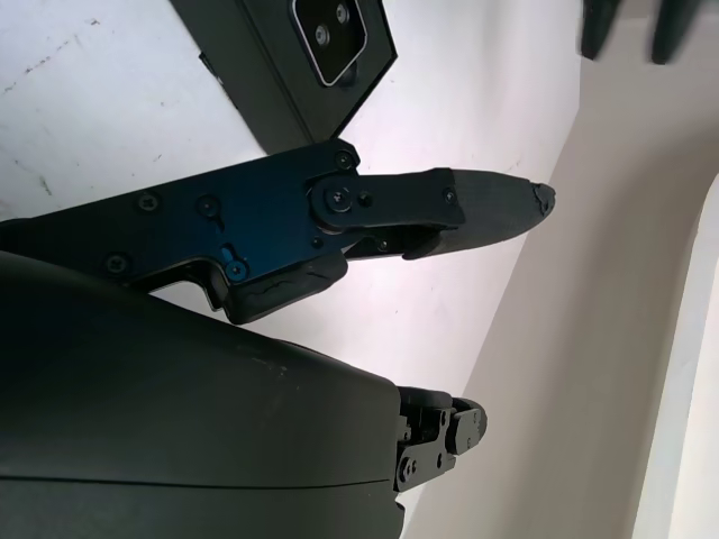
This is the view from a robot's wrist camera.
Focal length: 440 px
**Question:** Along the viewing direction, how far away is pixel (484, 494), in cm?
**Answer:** 64.7 centimeters.

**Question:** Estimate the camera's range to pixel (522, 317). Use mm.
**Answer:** 755 millimeters.

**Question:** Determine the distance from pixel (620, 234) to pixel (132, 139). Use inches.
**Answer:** 34.8 inches.

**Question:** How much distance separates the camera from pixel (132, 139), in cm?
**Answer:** 17.1 centimeters.

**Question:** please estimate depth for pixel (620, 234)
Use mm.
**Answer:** 842 millimeters.

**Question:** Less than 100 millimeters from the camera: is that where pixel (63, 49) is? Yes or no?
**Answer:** No.

